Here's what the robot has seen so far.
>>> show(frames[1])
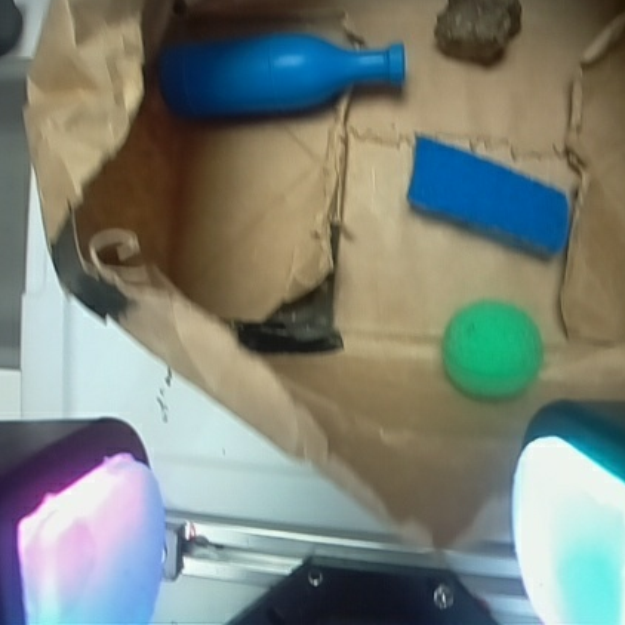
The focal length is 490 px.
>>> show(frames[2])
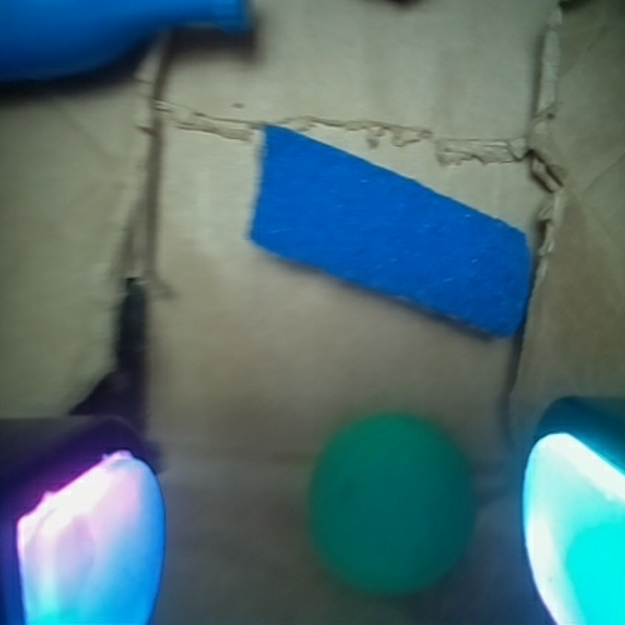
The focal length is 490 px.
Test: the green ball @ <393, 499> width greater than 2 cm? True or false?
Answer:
true
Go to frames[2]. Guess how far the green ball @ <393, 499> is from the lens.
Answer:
10.7 cm
